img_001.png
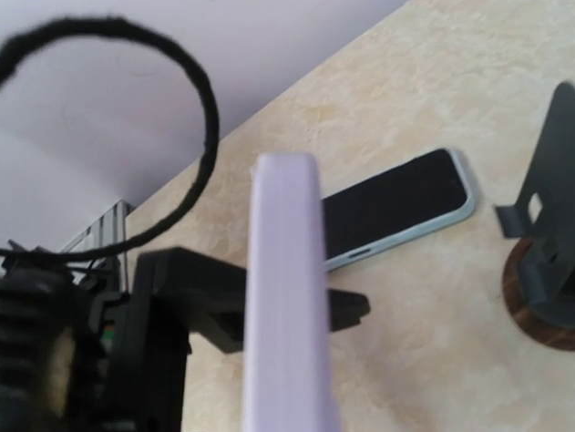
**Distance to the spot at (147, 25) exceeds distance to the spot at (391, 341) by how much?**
approximately 21.7 cm

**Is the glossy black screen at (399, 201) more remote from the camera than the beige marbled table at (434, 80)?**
no

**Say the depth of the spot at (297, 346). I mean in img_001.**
approximately 6.5 cm

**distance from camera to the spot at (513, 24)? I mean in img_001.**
approximately 43.2 cm

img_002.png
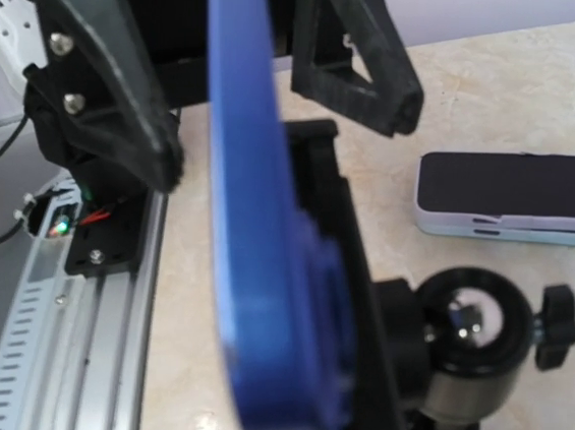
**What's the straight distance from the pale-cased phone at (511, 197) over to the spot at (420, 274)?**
approximately 8.8 cm

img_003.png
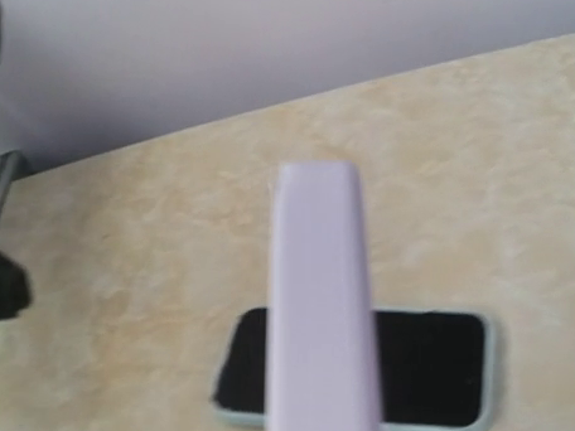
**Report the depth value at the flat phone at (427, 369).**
approximately 32.3 cm

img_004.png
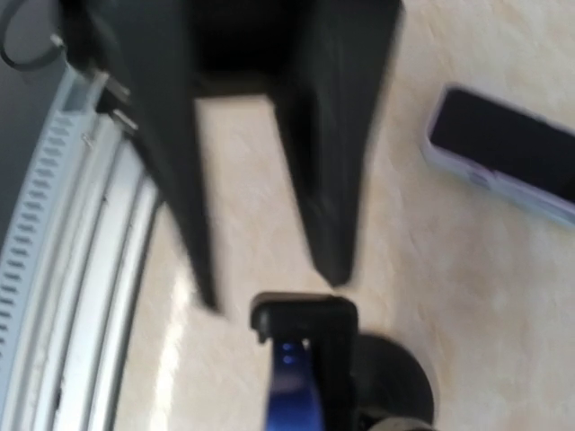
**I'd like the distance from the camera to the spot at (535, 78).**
approximately 39.3 cm

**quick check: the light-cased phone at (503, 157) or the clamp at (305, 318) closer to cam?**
the clamp

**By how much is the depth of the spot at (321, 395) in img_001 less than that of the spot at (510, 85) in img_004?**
33.0 cm

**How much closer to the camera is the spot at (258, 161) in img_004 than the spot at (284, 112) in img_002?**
15.7 cm

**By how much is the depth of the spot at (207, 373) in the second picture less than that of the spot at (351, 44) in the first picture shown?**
23.6 cm

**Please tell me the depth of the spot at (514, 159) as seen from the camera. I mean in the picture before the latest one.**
approximately 42.9 cm

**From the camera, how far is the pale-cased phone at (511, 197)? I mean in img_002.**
approximately 36.3 cm

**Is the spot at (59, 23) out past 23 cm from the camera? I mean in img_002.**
no

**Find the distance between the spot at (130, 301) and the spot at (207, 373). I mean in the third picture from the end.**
approximately 10.0 cm

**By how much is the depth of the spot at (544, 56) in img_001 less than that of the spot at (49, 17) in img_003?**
14.2 cm

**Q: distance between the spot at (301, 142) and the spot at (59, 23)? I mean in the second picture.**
approximately 7.5 cm

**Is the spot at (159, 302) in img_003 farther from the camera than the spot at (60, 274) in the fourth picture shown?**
yes

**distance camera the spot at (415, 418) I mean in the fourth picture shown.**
approximately 28.9 cm

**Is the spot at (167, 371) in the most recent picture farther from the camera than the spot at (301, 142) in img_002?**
yes

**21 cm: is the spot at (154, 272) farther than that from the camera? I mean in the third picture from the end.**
yes

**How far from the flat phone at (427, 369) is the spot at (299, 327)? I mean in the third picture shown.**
approximately 27.0 cm

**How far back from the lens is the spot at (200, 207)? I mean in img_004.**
approximately 10.1 cm

